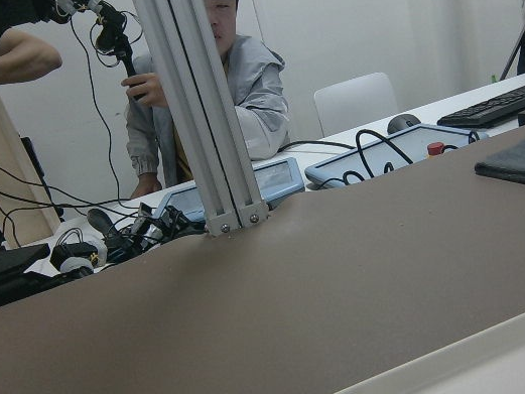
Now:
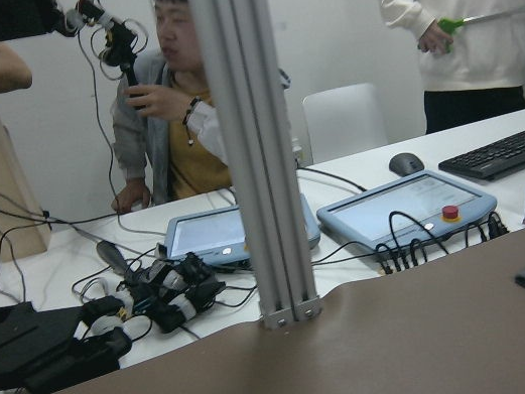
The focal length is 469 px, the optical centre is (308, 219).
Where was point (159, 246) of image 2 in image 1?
[143, 205]
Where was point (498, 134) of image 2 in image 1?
[503, 91]
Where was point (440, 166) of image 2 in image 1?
[439, 123]
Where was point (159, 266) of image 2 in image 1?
[140, 222]
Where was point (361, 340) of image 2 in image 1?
[301, 233]
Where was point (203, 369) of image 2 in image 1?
[140, 272]
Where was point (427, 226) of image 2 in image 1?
hidden
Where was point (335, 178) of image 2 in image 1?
[333, 146]
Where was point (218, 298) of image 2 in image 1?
hidden
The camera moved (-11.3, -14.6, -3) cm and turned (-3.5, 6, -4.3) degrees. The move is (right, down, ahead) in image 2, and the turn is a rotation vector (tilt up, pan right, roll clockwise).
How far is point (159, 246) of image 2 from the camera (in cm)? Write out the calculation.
Match in image 1: (143, 205)
Lens distortion: small
With the camera's turn undone = (143, 205) rotated by (3.5, -6, 4.3) degrees = (87, 160)
Shift in y = 160 - 246 = -86 px
Pixels from centre = 160 - 219 = -59 px
Depth = (focal length * move down - pixels from centre * move ahead) / shift = (469 * (-14.6) - (-59) * (-3)) / (-86) = (-6847.4 - 177) / (-86) = -7024.4 / (-86) = 81.7 cm
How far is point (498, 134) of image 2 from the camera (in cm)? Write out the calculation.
Match in image 1: (503, 91)
Lens distortion: small
With the camera's turn undone = (503, 91) rotated by (3.5, -6, 4.3) degrees = (460, 78)
Shift in y = 78 - 134 = -56 px
Pixels from centre = 78 - 219 = -141 px
Depth = (focal length * move down - pixels from centre * move ahead) / shift = (469 * (-14.6) - (-141) * (-3)) / (-56) = (-6847.4 - 423) / (-56) = -7270.4 / (-56) = 129.8 cm
